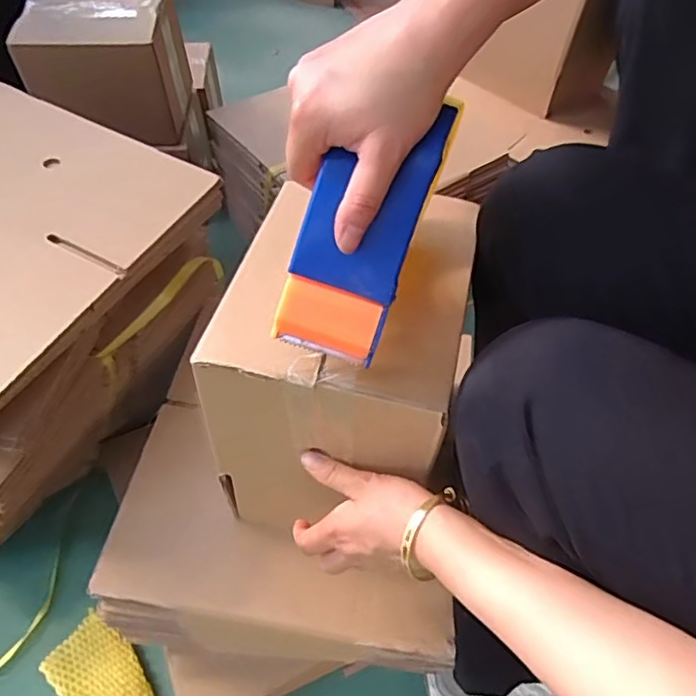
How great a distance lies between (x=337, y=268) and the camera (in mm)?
324

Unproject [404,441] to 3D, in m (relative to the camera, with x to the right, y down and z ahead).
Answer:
(0.038, 0.063, 0.407)

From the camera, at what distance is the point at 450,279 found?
1.396 ft

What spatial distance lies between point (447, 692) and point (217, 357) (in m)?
0.451

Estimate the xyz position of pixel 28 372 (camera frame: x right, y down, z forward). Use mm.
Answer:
(-246, 19, 466)

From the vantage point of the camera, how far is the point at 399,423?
0.404 meters

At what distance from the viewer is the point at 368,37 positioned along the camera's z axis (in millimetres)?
305

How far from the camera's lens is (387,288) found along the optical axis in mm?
326

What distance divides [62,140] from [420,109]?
45.6cm

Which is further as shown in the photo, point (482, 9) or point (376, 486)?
point (376, 486)

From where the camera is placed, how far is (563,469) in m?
0.301

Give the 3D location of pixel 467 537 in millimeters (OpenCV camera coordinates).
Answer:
(68, 109, 347)

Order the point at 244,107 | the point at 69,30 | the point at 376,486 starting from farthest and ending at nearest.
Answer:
the point at 244,107 → the point at 69,30 → the point at 376,486

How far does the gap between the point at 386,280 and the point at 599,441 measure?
0.442 ft

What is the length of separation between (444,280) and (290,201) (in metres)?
0.135

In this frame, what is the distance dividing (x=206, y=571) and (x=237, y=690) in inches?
5.97

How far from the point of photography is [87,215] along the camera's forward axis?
1.832ft

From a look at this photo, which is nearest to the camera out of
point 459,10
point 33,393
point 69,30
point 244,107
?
point 459,10

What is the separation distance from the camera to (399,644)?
498mm

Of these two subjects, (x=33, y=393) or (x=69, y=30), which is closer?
(x=33, y=393)

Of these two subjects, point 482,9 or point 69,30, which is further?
point 69,30

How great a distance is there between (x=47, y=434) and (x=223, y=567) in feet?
0.632

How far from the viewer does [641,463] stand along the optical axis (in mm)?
290
